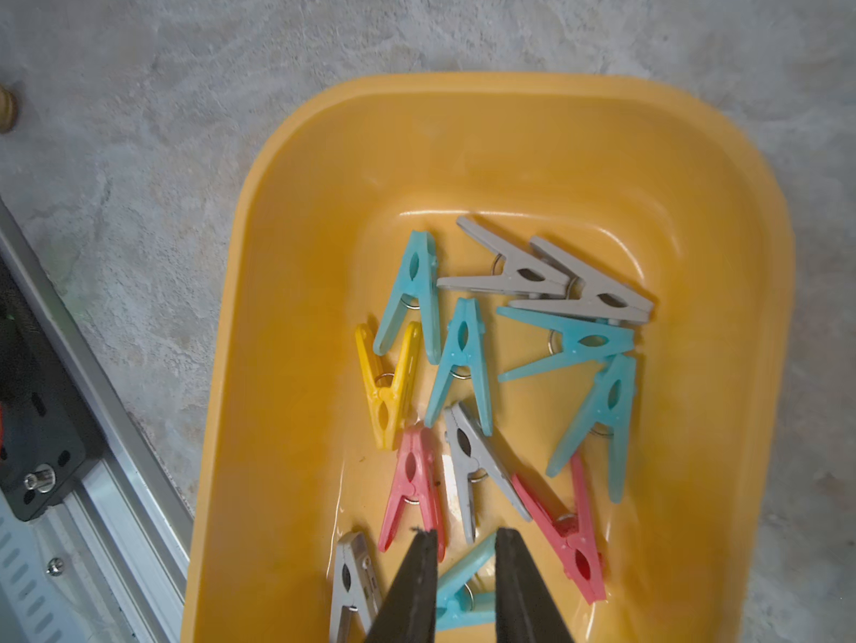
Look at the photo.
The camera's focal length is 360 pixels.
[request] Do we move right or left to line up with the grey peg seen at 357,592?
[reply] Looks like left.
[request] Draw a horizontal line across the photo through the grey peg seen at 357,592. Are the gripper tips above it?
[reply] Yes.
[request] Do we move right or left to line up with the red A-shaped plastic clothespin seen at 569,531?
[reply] Looks like right.
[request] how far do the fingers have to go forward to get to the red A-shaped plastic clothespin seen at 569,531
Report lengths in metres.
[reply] 0.039 m more.
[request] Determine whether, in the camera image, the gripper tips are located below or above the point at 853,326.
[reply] In the camera image, the gripper tips are below the point at 853,326.
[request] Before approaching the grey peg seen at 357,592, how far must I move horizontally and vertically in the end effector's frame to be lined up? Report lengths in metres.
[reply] The sideways and vertical offset from the gripper's axis to the grey peg seen at 357,592 is 0.051 m to the left and 0.084 m down.
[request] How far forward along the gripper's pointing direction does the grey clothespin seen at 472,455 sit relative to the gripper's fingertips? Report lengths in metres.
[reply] About 0.056 m along the axis.
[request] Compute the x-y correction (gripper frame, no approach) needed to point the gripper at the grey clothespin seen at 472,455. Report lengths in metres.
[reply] To center the grey clothespin seen at 472,455 on the tool axis, the gripper moves 0.002 m to the right and 0.024 m down.
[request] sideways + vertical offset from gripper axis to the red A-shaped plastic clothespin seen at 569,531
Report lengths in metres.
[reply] You'd move 0.042 m to the right and 0.047 m down.
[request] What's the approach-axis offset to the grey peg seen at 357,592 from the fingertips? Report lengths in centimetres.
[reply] About 3.7 cm, forward only.
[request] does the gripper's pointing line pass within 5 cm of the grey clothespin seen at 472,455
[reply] Yes
